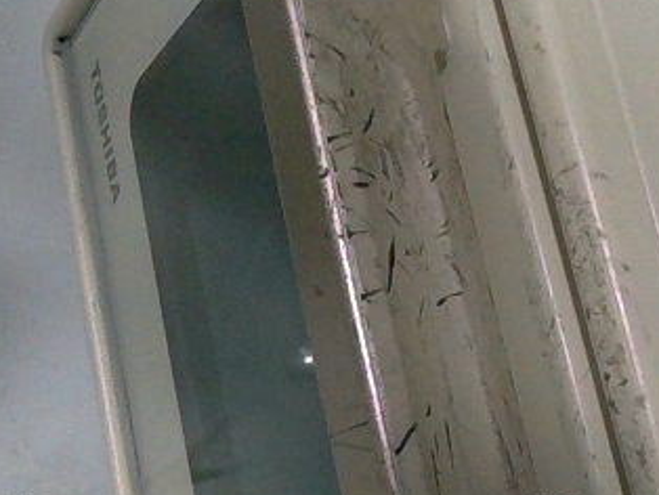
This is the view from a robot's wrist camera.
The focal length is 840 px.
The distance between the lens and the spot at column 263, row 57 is 0.11 meters.
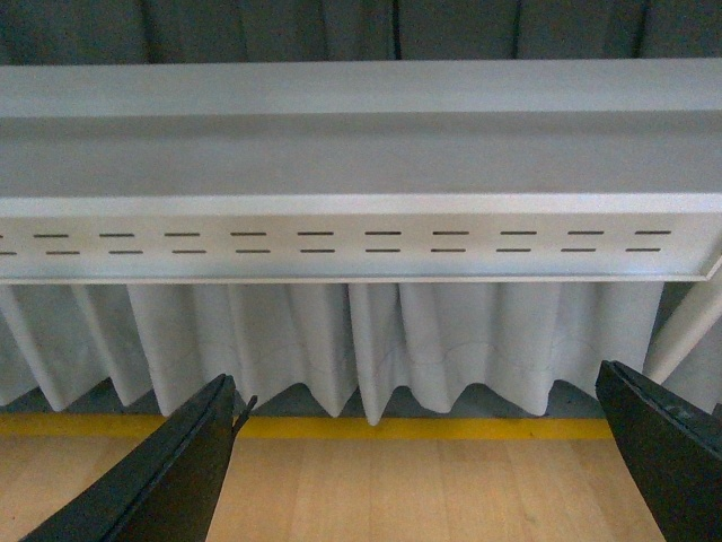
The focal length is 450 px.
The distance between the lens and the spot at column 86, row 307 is 0.70 meters.
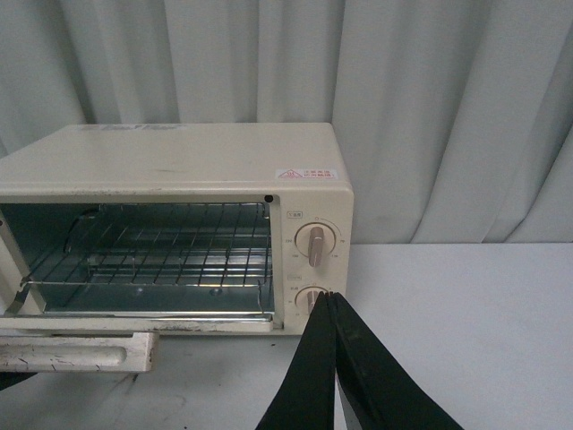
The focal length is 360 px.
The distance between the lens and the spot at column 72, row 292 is 0.43 meters.
